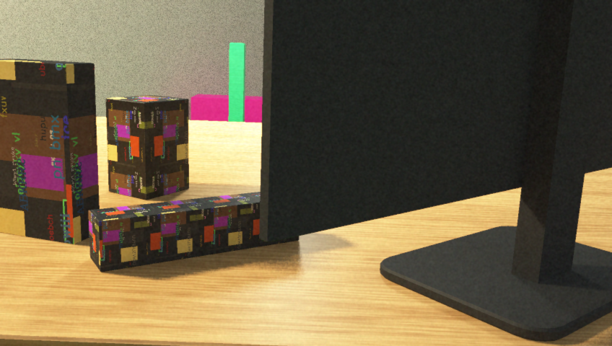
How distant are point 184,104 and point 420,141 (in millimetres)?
438

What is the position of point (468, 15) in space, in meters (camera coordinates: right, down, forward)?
(0.112, -0.109, 0.421)

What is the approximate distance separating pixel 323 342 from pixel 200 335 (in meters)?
0.08

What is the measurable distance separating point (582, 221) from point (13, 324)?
61.6 cm

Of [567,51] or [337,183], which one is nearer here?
[337,183]

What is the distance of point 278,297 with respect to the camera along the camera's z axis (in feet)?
1.58

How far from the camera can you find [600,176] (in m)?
0.99

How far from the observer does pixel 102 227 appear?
509mm

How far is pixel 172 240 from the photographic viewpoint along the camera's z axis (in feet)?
1.79

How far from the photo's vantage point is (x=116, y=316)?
438 millimetres

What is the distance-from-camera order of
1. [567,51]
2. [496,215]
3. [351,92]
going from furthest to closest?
1. [496,215]
2. [567,51]
3. [351,92]

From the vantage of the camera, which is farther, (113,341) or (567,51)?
(567,51)

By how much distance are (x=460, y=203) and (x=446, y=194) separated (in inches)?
14.13

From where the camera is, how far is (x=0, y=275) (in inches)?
19.75

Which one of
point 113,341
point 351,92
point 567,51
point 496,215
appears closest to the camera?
point 351,92

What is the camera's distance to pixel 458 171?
44.8 cm

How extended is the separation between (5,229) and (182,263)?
0.652 ft

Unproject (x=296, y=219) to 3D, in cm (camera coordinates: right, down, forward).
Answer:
(-0.6, 2.7, 35.6)

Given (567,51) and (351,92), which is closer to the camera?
(351,92)

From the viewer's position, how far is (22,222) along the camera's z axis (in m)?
0.60

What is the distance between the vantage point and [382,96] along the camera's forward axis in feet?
1.25

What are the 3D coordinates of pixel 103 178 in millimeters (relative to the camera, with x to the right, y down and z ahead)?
(-283, 8, 851)

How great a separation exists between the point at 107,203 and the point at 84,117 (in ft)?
0.57
